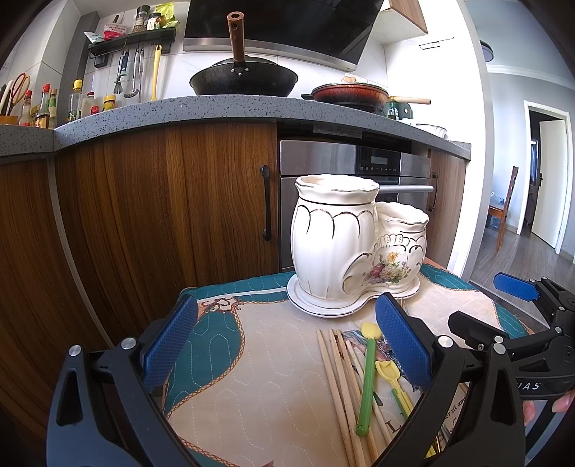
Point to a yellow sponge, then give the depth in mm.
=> can't see any yellow sponge
